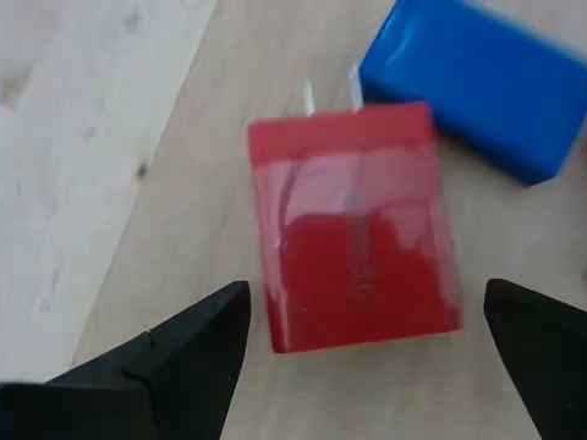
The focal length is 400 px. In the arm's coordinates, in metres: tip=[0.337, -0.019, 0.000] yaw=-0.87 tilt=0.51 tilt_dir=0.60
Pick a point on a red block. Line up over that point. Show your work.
Red block: at (357, 220)
Where the gripper would land: (366, 292)
Offset right in the image: about -0.004 m
Offset up in the image: about 0.017 m
Image right, in the arm's axes = (cos(yaw), sin(yaw)) = (cos(-0.87), sin(-0.87)) = (0.645, -0.764)
Image up, in the arm's axes = (-sin(yaw), cos(yaw)) = (0.764, 0.645)
Move = offset right * image right + offset up * image up = -0.004 * (0.645, -0.764) + 0.017 * (0.764, 0.645) = (0.010, 0.014) m
Target = tip + move = (0.337, -0.019) + (0.010, 0.014) = (0.347, -0.005) m
Distance to move = sqrt(0.010^2 + 0.014^2) = 0.017 m
Lined up to begin with (within 0.02 m)? 0.017 < 0.02, so yes
